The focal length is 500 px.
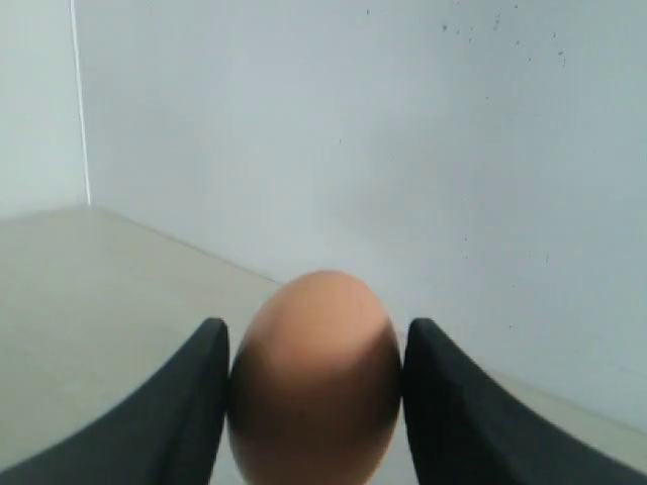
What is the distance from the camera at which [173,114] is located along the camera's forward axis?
2.060 feet

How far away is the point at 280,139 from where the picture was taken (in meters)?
0.52

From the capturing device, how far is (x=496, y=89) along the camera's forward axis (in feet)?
1.23

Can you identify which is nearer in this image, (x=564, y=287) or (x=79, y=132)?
(x=564, y=287)

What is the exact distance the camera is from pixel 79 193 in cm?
81.5

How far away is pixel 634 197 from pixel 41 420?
0.42 meters

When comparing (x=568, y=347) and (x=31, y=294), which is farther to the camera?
(x=31, y=294)

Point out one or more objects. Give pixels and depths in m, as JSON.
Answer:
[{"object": "brown egg", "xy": [313, 394], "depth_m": 0.102}]

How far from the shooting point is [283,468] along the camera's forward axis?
0.10 metres

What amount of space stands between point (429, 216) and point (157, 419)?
381mm

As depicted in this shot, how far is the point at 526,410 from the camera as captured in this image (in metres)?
0.08

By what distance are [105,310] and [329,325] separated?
0.44 m

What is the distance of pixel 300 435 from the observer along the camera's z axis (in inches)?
3.98

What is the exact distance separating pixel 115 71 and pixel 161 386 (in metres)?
0.69

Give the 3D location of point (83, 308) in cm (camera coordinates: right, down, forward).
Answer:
(-23.1, 8.4, 48.8)

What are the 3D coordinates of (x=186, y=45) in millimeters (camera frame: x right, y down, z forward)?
(-158, -205, 585)

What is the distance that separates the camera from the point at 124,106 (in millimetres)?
692

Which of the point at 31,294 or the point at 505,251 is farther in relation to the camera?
the point at 31,294
